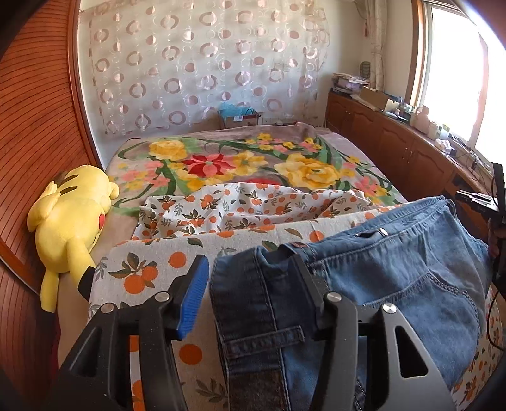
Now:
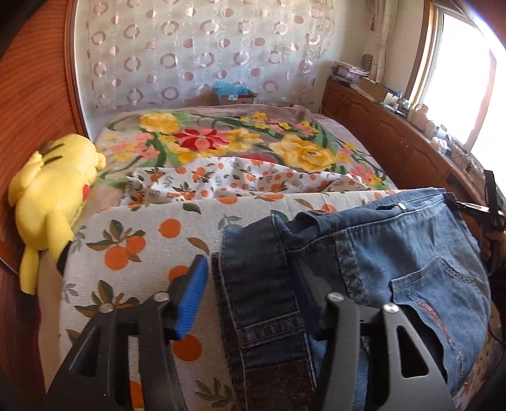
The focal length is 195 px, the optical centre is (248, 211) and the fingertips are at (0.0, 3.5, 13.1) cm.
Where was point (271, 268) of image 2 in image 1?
[252, 294]
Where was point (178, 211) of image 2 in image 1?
[184, 246]
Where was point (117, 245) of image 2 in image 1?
[134, 274]
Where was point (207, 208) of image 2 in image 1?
[208, 242]
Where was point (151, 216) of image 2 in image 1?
[161, 249]
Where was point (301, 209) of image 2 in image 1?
[289, 238]
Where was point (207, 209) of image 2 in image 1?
[208, 243]
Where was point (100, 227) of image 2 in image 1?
[119, 259]
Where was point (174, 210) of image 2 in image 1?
[180, 244]
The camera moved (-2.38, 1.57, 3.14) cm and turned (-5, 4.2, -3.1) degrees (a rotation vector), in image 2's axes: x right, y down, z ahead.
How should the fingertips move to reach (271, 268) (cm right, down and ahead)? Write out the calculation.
Same point in image 1: (252, 294)
Lens distortion: small
Without the rotation = (252, 294) rotated by (5, -4.2, 3.1) degrees = (234, 274)
Disparity in x = 234 - 271 = -37 px
Pixels from centre = 234 - 248 = -14 px
Depth = (focal length * move right - pixels from centre * move ahead) / disparity = (195 * (-2.38) - (-14) * 3.14) / (-37) = (-464.1 - (-43.96)) / (-37) = -420.14 / (-37) = 11.4 cm
Right of the camera = (x - centre x) * depth / focal length = (271 - 248) * 11.4 / 195 = 1.3 cm
Down from the camera = (y - centre y) * depth / focal length = (268 - 211) * 11.4 / 195 = 3.3 cm
Offset = (right, down, depth) - fingertips = (1.3, 3.3, 11.4) - (0.0, 3.5, 13.1) = (1.3, -0.2, -1.7) cm
Would closing now pinch that exact spot? yes
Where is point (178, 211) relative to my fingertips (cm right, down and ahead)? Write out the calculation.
Same point in image 1: (184, 246)
Lens distortion: too large to triangulate
Estimated depth ~ 17.5 cm
Right of the camera ~ -6.5 cm
Down from the camera ~ 0.1 cm
Offset = (right, down, depth) - fingertips = (-6.5, 0.1, 17.5) - (0.0, 3.5, 13.1) = (-6.5, -3.4, 4.4) cm
Would closing now pinch that exact spot? no
